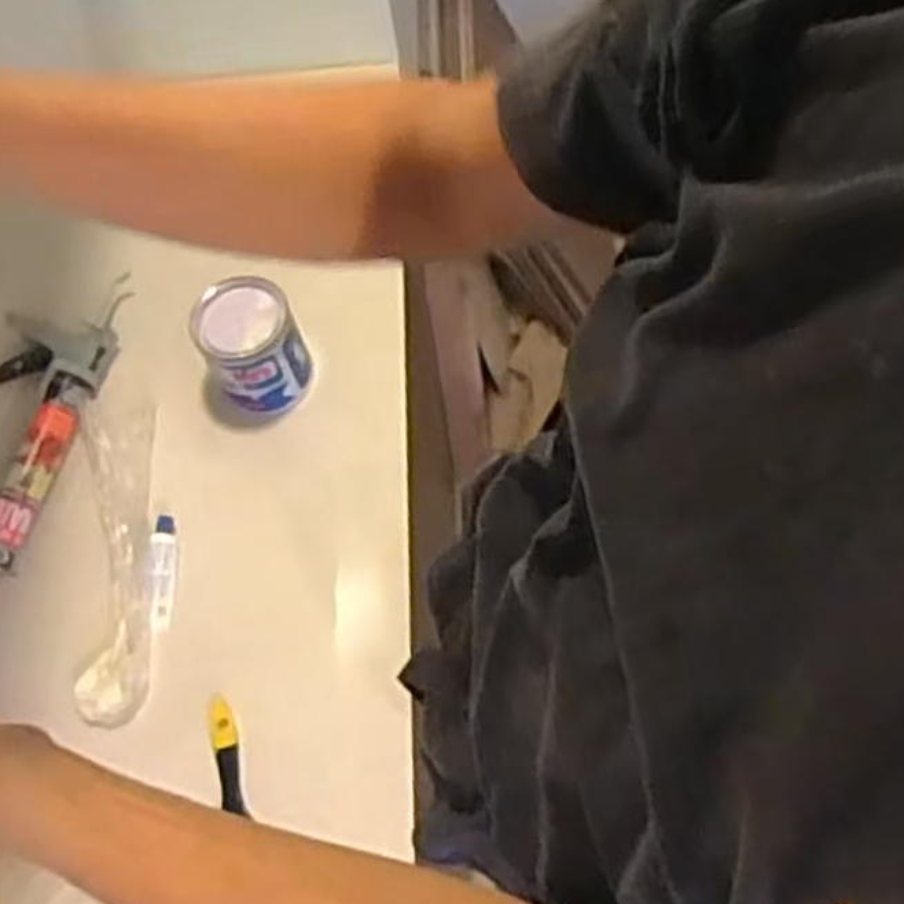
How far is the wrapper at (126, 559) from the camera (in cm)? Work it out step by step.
Edge pixels: (122, 406), (112, 731)
True size ≈ 32.3 cm
Size in pixels = √((122 - 112)² + (731 - 406)²) = 325 px
Focal length ≈ 1030 px
Distance = focal length · true size / size in pixels = 1030 · 32.3 / 325 = 102.4 cm
